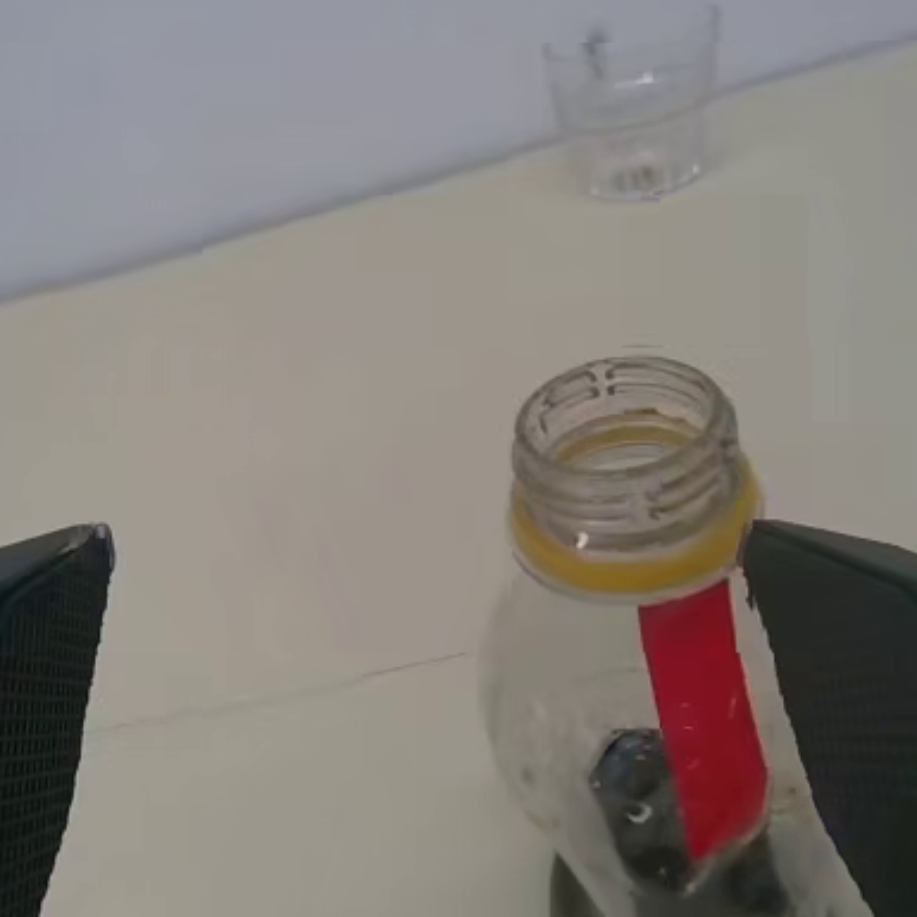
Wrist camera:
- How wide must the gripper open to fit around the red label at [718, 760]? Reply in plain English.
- The real-world width of the red label at [718, 760] is close to 1.1 centimetres.
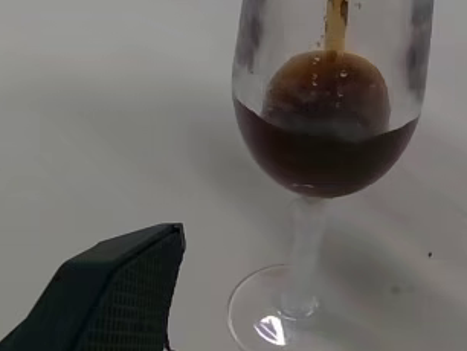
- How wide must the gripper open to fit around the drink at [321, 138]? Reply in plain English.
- The real-world width of the drink at [321, 138] is close to 5.3 centimetres.
